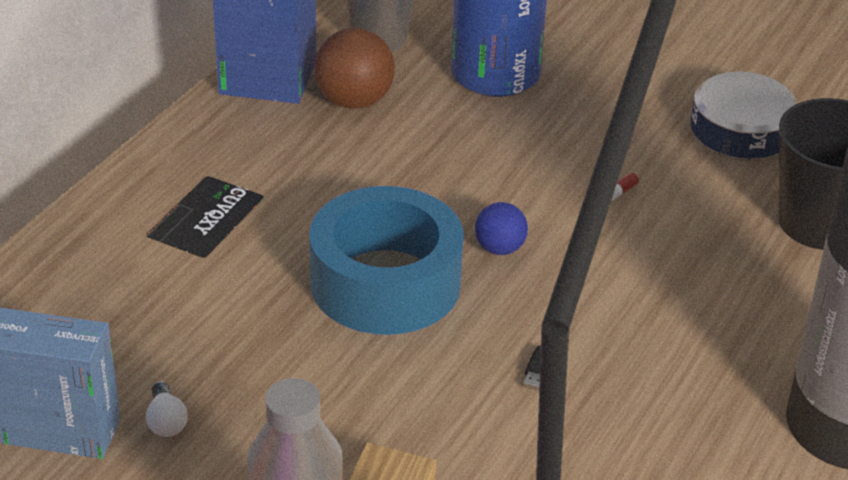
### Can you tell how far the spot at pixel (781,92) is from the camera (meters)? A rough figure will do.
1.4 m

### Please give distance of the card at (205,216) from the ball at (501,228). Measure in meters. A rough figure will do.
0.2 m

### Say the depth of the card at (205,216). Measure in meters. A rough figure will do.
1.3 m

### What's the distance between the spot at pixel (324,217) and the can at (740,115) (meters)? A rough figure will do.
0.4 m

